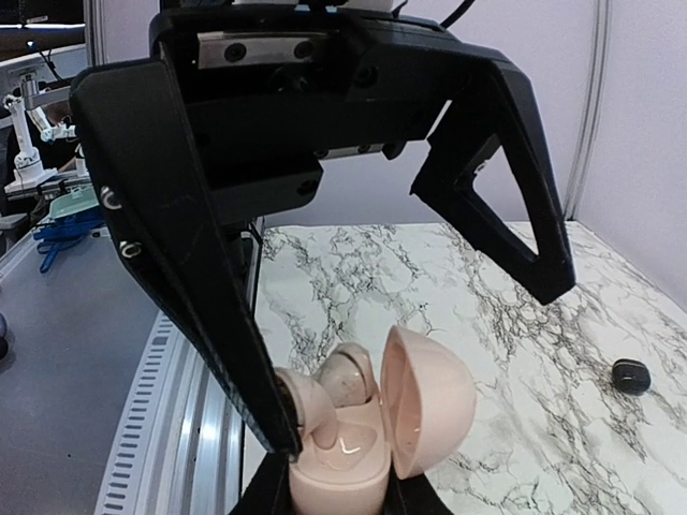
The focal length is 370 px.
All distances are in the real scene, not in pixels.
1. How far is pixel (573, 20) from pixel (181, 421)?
98.2 cm
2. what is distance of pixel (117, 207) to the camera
7.7 cm
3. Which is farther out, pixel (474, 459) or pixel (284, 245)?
Pixel (284, 245)
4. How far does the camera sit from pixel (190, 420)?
31.4 cm
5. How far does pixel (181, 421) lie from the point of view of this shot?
31.1 cm
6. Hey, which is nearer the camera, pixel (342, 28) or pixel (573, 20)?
Pixel (342, 28)
